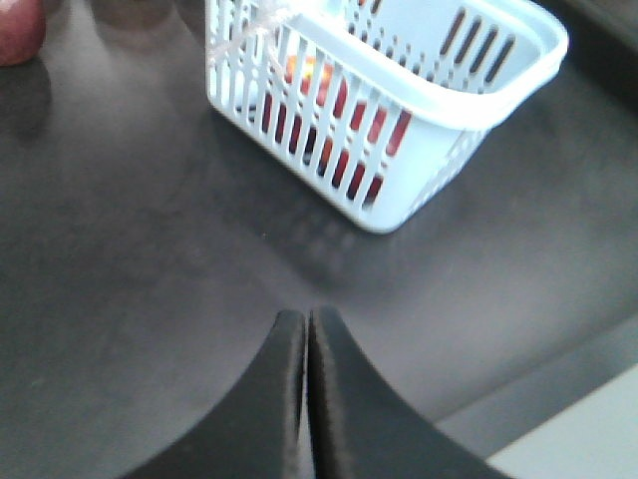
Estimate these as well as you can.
1. Is the spot at (91, 127) or is the basket at (429, 150) the farther one from the camera?
The spot at (91, 127).
